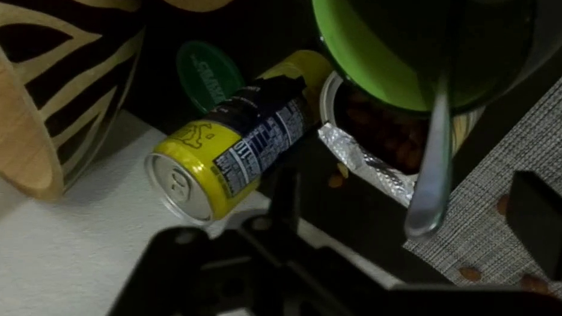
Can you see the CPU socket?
Nope
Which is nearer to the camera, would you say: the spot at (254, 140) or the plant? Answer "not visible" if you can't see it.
not visible
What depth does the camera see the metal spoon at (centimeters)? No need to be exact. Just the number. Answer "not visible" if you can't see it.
15
